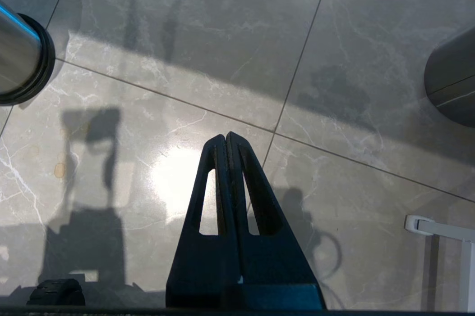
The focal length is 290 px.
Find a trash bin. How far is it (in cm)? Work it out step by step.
Location: (457, 71)
Endpoints: (457, 34), (457, 122)
Size in the image = 122 - 34 = 88 px
Real size ≈ 17.6 cm
Depth = focal length × real size / size in the image = 290 × 17.6 / 88 = 58.0 cm
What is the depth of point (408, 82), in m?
0.63
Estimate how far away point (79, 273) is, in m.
0.63
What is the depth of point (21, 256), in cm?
64.0
